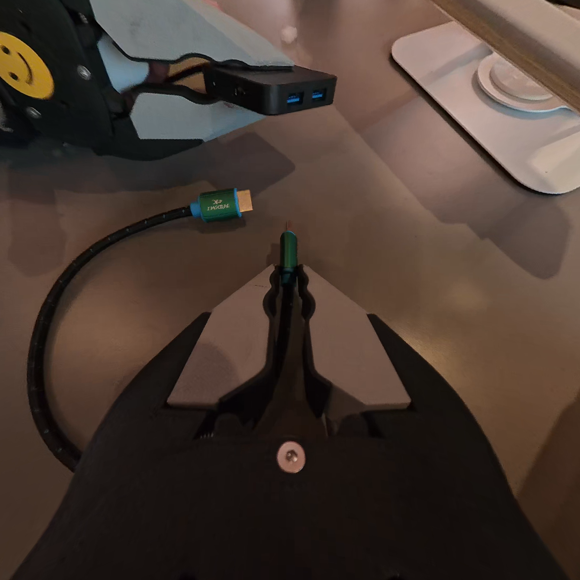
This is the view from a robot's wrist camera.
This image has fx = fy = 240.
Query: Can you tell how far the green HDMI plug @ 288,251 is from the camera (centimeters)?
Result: 14
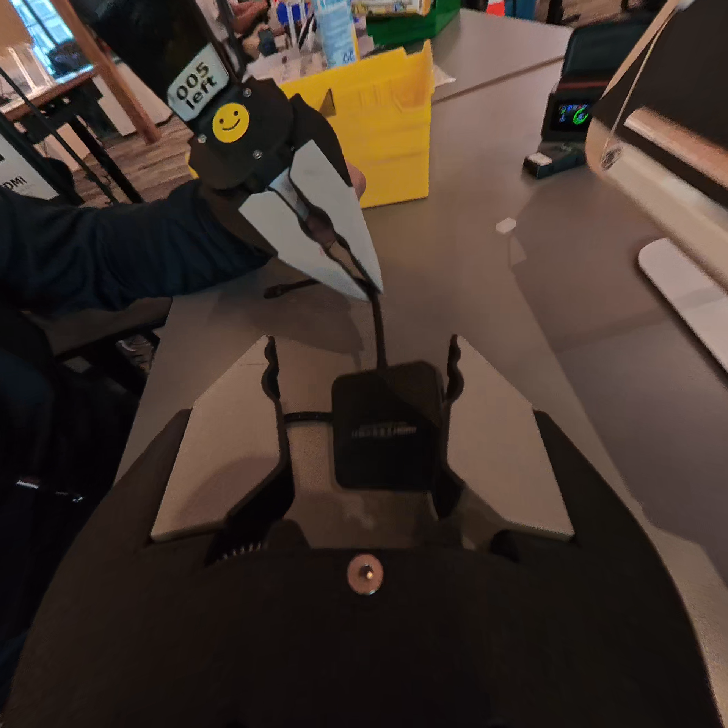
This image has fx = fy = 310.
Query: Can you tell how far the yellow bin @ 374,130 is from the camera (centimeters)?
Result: 31
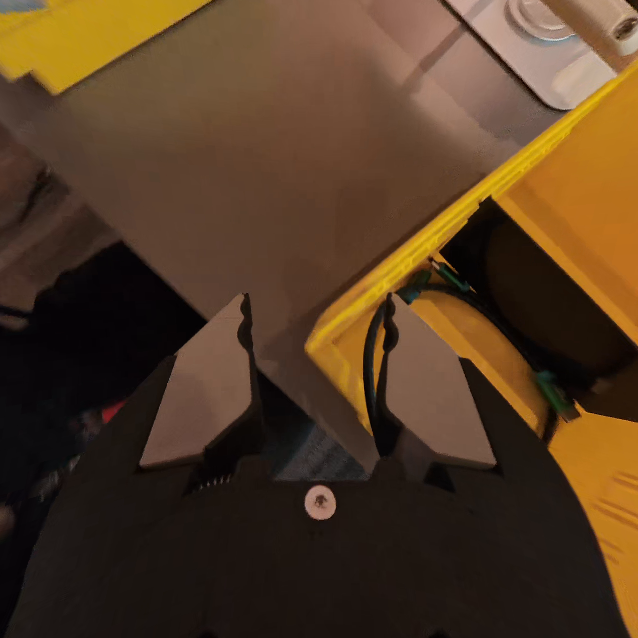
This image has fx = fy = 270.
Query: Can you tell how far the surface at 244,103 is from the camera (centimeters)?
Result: 27
